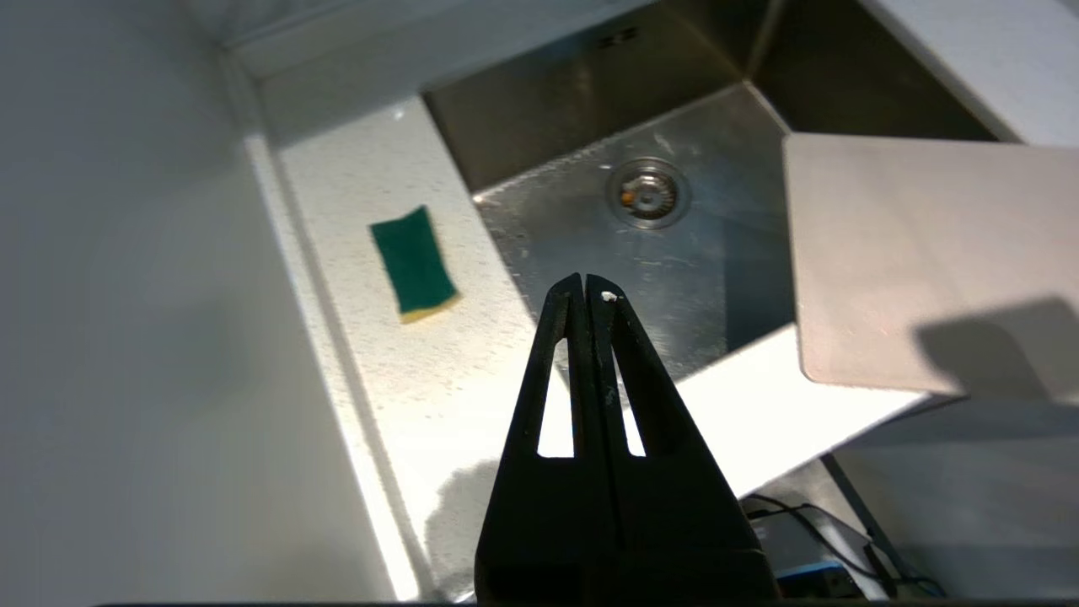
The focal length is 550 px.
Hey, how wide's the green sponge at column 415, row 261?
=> Just about 5.0 cm.
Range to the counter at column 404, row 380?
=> Estimated at 46.1 cm.
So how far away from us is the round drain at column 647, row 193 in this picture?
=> About 79.4 cm from the camera.
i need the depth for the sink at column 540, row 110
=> The depth is 70.2 cm.
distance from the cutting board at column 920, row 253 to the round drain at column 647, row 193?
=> They're about 38.1 cm apart.
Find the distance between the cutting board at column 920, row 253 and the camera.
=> Looks like 47.7 cm.
